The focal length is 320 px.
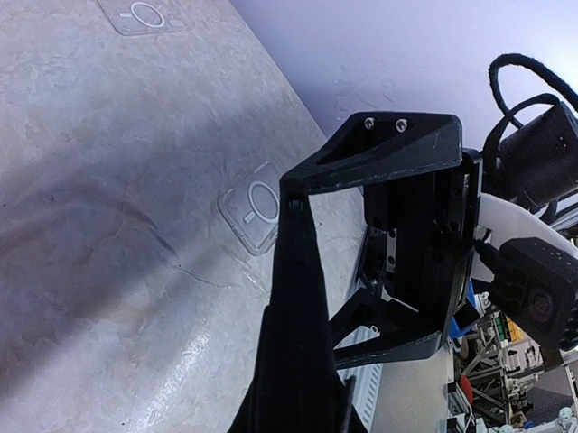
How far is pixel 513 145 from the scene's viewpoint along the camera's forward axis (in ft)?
0.593

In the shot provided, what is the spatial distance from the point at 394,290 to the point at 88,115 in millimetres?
275

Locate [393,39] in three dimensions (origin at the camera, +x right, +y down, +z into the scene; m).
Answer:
(0.219, -0.377, 0.581)

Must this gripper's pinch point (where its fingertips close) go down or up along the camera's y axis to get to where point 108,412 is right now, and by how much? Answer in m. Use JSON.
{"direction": "down", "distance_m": 0.072}

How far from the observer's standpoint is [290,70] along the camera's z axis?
0.685 m

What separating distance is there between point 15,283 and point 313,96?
68.1 cm

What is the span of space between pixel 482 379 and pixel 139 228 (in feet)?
12.729

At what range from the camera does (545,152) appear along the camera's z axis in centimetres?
15.9

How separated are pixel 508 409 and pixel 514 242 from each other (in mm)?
3599

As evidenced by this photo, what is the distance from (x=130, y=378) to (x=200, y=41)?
17.35 inches

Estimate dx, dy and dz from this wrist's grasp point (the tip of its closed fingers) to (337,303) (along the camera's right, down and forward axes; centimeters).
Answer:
(6.3, 6.7, 32.8)

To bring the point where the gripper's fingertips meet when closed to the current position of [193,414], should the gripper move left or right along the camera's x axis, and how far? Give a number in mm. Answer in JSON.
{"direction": "left", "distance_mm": 72}

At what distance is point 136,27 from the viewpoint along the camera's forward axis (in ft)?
1.011

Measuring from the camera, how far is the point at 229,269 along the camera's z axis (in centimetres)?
29.2

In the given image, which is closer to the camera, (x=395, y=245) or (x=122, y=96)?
(x=395, y=245)

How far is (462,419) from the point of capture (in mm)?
640

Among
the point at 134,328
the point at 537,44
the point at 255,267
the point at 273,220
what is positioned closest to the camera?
the point at 134,328

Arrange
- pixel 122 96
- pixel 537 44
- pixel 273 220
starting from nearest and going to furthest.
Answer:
pixel 122 96
pixel 273 220
pixel 537 44

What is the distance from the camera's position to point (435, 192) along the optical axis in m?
0.158

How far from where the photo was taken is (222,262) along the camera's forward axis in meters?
0.289

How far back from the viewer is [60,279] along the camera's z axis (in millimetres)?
164

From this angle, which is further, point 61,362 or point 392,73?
point 392,73

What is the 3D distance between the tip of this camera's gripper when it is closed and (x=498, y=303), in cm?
10.2

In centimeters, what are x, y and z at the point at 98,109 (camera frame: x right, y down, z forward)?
(-16.7, -9.4, 23.4)

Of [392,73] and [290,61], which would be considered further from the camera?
[290,61]

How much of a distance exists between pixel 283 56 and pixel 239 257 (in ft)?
1.797

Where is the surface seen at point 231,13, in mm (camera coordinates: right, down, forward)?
(-119, -413, 551)
